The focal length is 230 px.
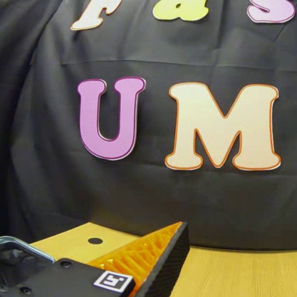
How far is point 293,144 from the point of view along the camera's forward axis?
597 millimetres

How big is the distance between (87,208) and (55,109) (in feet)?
1.490

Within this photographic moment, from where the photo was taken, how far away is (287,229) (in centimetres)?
60.4

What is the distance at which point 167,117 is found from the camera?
730 millimetres

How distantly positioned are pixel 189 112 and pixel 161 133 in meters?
0.120

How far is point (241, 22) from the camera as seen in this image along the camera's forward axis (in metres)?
0.664

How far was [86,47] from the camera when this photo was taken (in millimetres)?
871

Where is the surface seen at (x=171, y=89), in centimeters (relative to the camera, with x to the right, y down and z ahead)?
(6.9, -21.5, 72.8)

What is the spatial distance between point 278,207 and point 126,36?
89.3cm

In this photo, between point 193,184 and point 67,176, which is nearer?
point 193,184

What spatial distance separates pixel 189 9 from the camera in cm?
72.8

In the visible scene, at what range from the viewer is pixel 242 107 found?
657 millimetres

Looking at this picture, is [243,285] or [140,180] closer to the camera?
[243,285]

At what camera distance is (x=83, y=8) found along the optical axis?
36.48 inches

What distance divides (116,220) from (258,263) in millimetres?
522

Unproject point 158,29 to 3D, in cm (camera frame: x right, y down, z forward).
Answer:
(-0.2, -49.8, 76.6)

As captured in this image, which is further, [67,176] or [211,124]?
[67,176]

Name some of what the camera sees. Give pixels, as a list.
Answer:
- suitcase (4, 258)
